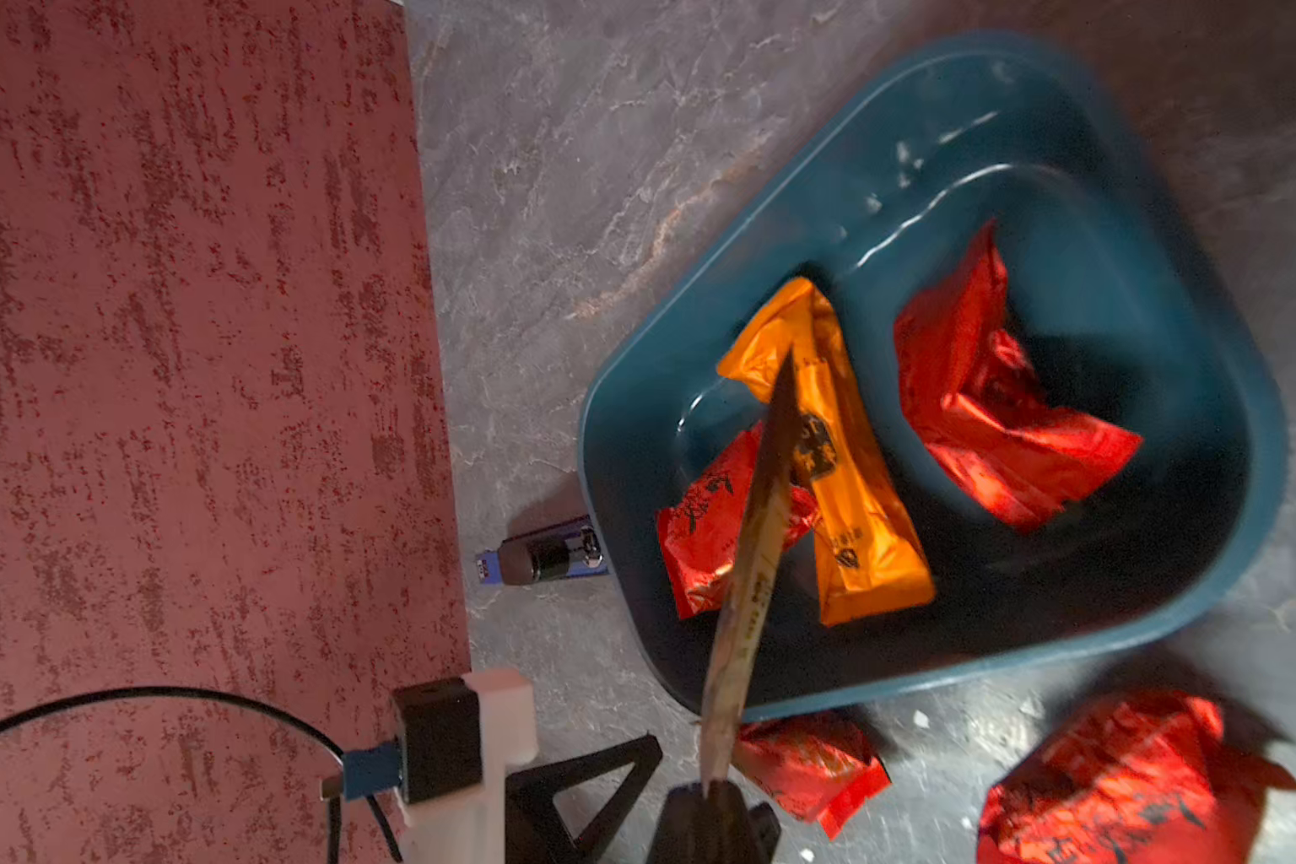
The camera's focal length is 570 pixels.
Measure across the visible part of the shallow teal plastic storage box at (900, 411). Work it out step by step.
True size ≈ 16.4 cm
Endpoints: (769, 182), (1044, 663)
Apparent size = √((1044 − 769)² + (663 − 182)²) = 554 px
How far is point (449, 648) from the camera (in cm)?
64.1
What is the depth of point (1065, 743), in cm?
19.3
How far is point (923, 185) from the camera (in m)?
0.209
